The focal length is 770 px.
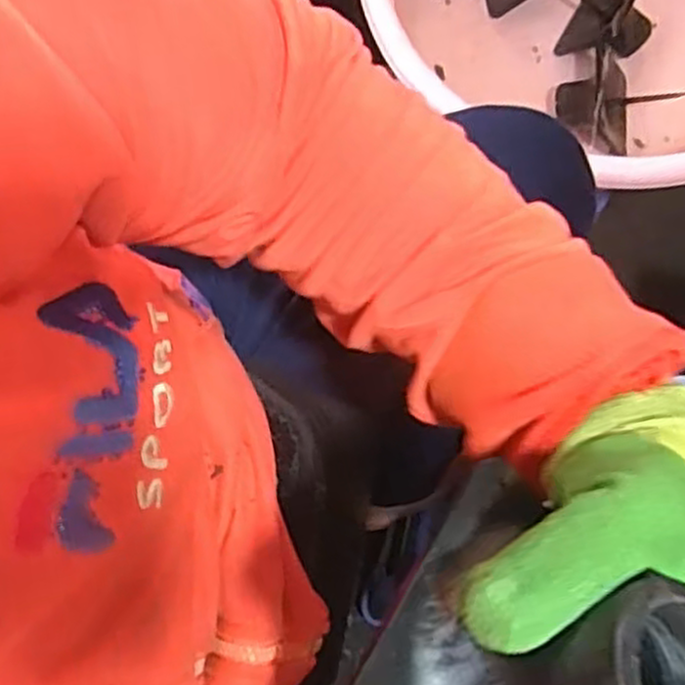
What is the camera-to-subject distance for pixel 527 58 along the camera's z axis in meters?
0.774

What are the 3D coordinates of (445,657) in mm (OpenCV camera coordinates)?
(25, 77, 191)

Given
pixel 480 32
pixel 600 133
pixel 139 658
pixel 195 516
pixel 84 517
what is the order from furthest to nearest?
pixel 480 32 > pixel 600 133 > pixel 195 516 > pixel 139 658 > pixel 84 517

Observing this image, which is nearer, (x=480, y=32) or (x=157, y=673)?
(x=157, y=673)

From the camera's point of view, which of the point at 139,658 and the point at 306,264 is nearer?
the point at 139,658

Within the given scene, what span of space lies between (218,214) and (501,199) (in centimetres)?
10.2

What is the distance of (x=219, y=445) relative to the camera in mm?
335

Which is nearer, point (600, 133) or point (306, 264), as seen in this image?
point (306, 264)

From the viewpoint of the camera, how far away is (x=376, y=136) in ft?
0.899

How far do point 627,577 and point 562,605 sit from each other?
0.018 m

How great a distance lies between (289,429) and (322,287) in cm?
10.5

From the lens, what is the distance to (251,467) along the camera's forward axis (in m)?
0.351

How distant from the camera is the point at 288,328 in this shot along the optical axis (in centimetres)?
43.7

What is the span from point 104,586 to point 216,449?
12.8 cm

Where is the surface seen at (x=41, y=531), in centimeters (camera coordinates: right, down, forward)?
(-7.4, 4.6, 18.8)

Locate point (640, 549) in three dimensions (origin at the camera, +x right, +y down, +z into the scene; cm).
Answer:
(7.1, 4.9, 18.7)

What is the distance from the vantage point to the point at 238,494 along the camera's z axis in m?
0.342

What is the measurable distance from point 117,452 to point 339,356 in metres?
0.247

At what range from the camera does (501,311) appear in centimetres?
25.7

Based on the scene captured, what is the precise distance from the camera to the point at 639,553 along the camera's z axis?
186 millimetres

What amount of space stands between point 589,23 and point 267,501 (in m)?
0.625

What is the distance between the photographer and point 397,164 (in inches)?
10.77

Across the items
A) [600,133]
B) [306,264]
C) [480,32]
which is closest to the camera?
[306,264]
